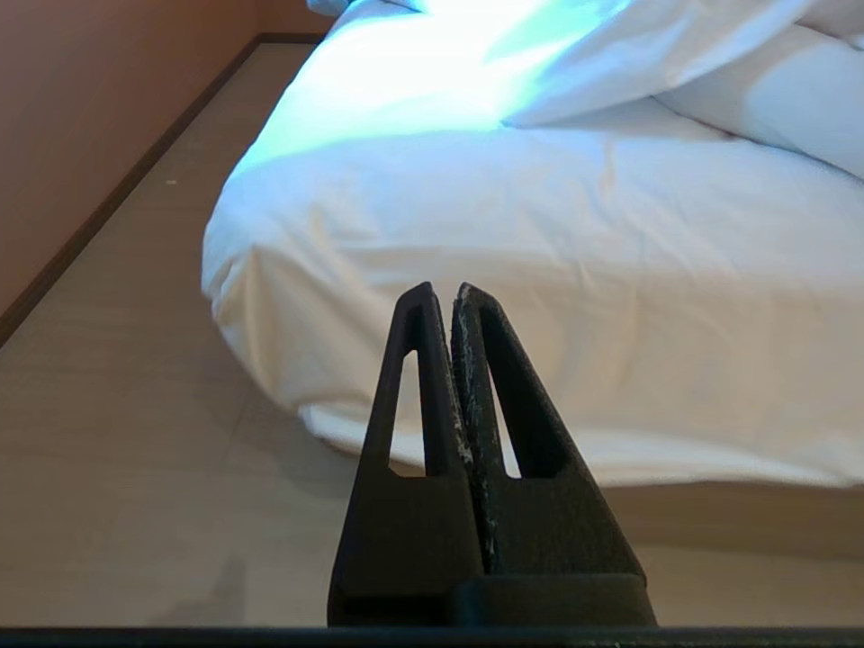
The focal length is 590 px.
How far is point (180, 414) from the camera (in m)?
1.063
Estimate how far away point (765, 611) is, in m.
0.795
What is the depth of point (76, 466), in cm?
98.8
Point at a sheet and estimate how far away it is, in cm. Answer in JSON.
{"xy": [740, 298], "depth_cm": 49.1}
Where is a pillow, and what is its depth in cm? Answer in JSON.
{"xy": [799, 97], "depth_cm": 53.1}
